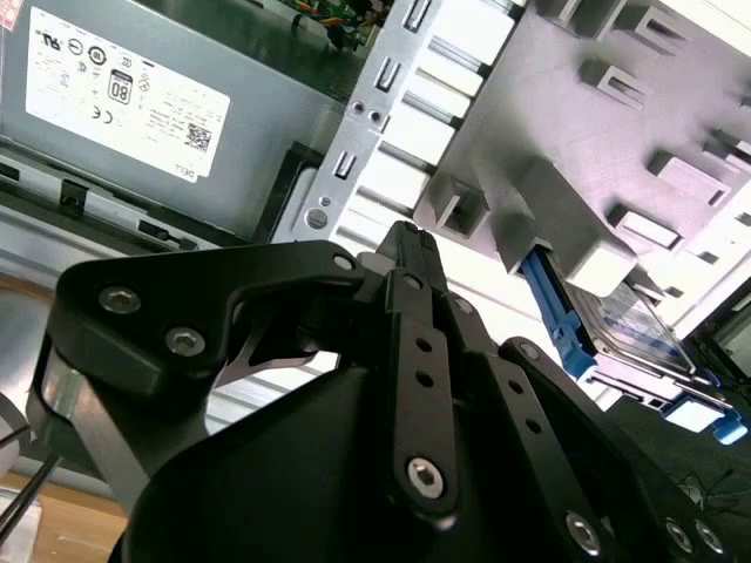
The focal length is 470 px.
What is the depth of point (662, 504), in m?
0.083
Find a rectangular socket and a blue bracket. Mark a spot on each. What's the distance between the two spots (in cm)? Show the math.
Rectangular socket: pixel (601, 75), depth ≈ 29.6 cm
Blue bracket: pixel (561, 323), depth ≈ 28.2 cm
Difference in the image plane ≈ 16.1 cm
Depth difference = 29.6 − 28.2 = 1.4 cm
Distance = √(difference in the image plane² + depth difference²) = √(16.1² + 1.4²) = 16.2 cm
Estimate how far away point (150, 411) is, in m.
0.072
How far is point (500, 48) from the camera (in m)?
0.313
